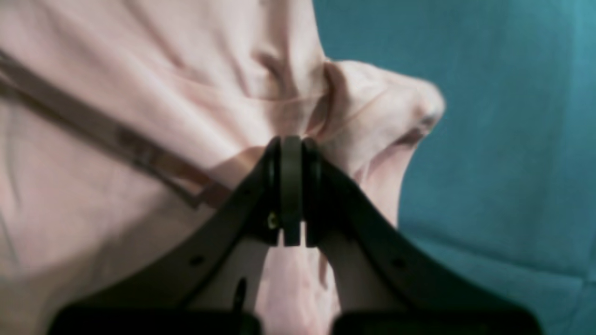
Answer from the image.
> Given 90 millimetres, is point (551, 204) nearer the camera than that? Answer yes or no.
no
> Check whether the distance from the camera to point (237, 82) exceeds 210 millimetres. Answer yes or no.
no
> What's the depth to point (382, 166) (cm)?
14 centimetres
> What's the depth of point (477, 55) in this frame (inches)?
7 inches
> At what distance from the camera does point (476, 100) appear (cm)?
17 centimetres
